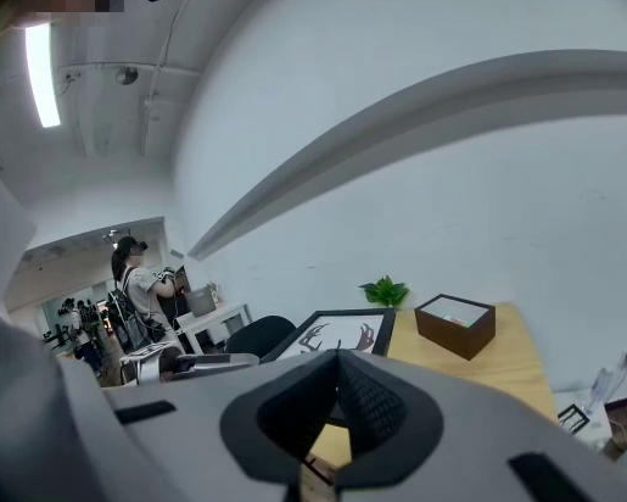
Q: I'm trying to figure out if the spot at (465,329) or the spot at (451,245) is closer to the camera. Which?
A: The spot at (465,329)
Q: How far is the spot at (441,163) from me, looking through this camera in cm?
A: 51.1 centimetres
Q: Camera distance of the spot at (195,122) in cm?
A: 154.3 centimetres
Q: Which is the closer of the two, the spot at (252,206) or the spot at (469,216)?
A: The spot at (469,216)
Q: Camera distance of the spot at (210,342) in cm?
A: 287.9 centimetres
